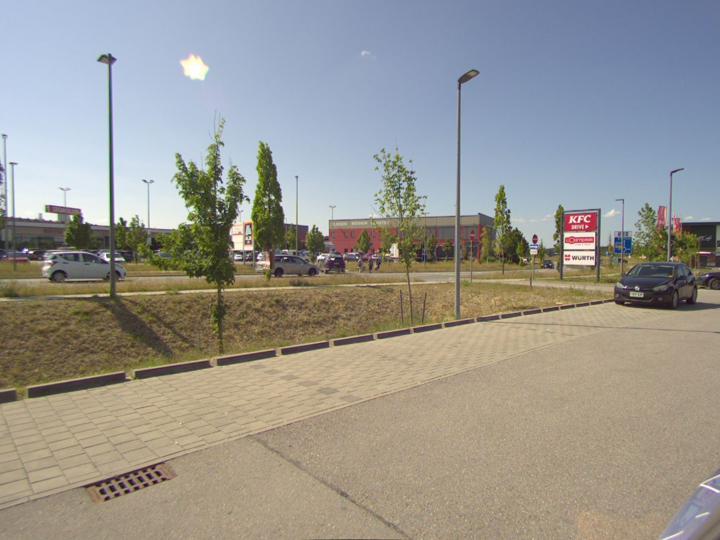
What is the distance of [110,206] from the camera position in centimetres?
1346

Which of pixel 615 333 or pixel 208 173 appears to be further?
pixel 208 173

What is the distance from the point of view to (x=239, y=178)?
11052 mm

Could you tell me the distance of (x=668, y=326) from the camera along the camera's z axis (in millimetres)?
10367

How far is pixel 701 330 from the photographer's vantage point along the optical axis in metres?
9.80

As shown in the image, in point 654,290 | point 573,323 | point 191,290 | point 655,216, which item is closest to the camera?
point 573,323

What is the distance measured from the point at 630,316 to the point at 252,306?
11.5 m

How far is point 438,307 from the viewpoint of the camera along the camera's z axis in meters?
18.7

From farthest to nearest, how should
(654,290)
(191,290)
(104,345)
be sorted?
(191,290) → (654,290) → (104,345)

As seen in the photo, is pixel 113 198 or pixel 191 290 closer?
pixel 113 198

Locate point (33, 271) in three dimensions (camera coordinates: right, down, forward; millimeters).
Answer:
(-20553, 63, 27903)

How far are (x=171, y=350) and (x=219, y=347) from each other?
1.33 meters

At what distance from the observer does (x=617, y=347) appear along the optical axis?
7.76 metres

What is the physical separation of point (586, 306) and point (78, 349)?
14.8 m

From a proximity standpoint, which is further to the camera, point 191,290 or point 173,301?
point 191,290

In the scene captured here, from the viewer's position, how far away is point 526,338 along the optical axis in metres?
8.62

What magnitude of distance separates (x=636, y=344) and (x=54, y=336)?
12.9 metres

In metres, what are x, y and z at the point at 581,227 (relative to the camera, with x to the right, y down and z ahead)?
(13.96, -2.57, 28.26)

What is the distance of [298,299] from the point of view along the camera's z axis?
16719 millimetres

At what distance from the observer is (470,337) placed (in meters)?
8.89

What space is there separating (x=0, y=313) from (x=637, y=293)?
60.6 feet

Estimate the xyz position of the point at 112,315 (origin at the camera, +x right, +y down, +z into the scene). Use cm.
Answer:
(-698, 123, 1252)

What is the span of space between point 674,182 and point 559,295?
10684mm
